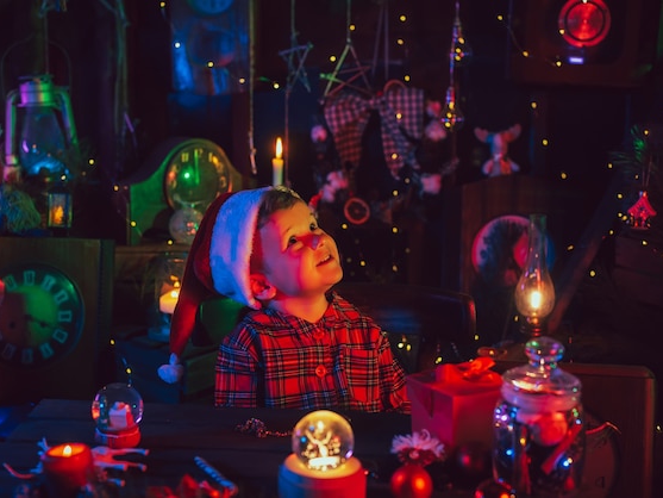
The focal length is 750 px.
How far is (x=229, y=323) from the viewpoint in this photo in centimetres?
311

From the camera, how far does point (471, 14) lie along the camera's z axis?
521 cm

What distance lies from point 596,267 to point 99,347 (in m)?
2.67

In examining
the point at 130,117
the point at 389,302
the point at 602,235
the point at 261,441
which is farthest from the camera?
the point at 130,117

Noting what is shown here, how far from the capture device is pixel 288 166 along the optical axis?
5.71 meters

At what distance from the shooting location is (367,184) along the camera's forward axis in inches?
218

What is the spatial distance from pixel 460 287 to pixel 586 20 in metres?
1.76

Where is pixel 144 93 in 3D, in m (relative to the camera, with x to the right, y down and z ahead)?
(-1.35, -1.12, 5.39)

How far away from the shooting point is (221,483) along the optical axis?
4.68ft

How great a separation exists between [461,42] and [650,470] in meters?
3.36

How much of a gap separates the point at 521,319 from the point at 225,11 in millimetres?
2594

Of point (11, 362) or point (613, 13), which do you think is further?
point (613, 13)

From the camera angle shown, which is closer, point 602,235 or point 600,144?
point 602,235

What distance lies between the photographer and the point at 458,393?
1.47 m

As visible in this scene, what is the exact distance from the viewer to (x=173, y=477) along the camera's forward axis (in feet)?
4.90

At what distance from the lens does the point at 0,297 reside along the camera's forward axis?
3435 mm

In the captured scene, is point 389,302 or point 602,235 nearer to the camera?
point 389,302

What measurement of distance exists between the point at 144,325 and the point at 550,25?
2.89m

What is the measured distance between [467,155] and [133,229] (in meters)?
2.40

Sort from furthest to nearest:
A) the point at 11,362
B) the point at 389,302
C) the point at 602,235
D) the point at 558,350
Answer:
the point at 602,235, the point at 11,362, the point at 389,302, the point at 558,350

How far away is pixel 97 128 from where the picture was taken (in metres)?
5.08

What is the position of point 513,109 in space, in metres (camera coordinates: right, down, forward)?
(1.28, -0.98, 5.27)

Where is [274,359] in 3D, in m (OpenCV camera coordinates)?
(-0.17, 0.32, 2.19)
